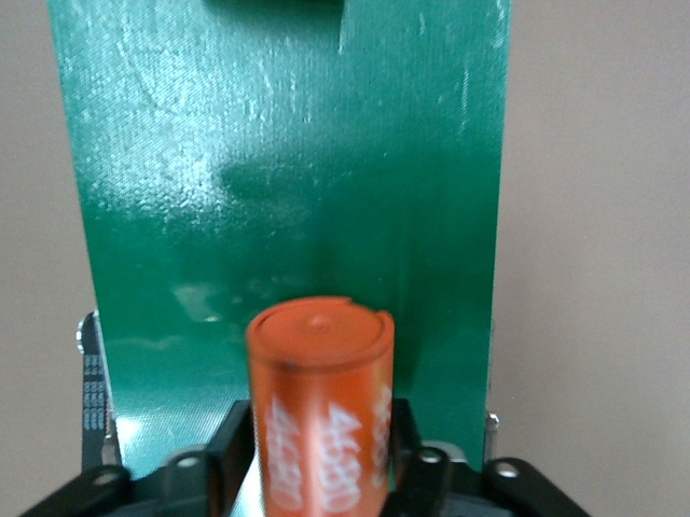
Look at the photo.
Q1. Could you check if the spot at pixel <76, 135> is closer to the camera than 300mm?
A1. Yes.

Q2. How far into the scene is the spot at pixel <160, 195>, counting from the camera?
A2. 144mm.

Q3. Is it the case that the spot at pixel <362, 410> is closer to the camera than the spot at pixel <137, 470>?
A3. Yes.

